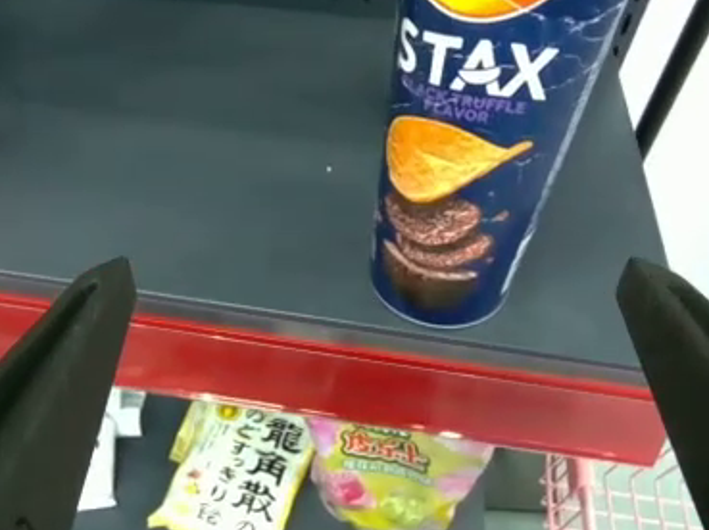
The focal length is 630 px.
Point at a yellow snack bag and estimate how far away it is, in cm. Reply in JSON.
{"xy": [392, 475], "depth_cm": 59.5}
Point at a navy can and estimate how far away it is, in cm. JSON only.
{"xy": [508, 16], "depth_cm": 18.1}
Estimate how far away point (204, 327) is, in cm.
28.6
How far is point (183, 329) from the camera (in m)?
0.288
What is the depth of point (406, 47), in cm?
20.1
